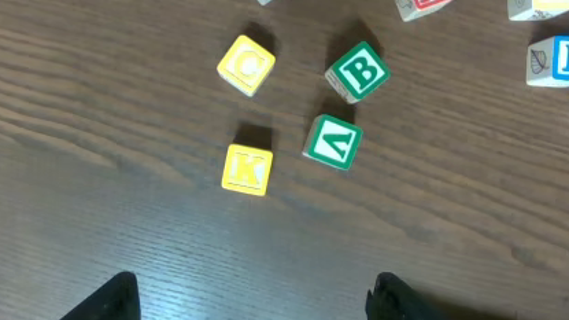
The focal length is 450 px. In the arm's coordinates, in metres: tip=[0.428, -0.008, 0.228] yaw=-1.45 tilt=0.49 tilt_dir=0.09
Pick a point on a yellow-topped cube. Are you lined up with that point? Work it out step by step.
Yellow-topped cube: pixel (250, 161)
Spot straight below the gripper: (243, 196)
Error right in the image ≈ 0.004 m
Error up in the image ≈ 0.027 m
Image right, in the arm's axes = (cos(yaw), sin(yaw)) = (cos(-1.45), sin(-1.45)) = (0.121, -0.993)
Image up, in the arm's axes = (-sin(yaw), cos(yaw)) = (0.993, 0.121)
Move = error right × image right + error up × image up = 0.004 × (0.121, -0.993) + 0.027 × (0.993, 0.121) = (0.027, -0.001) m
Target = tip + move = (0.428, -0.008) + (0.027, -0.001) = (0.455, -0.009) m
Length of the move = √(0.027² + (-0.001)²) = 0.027 m
Lined up (within 0.02 m)? 0.027 ≥ 0.02, so no
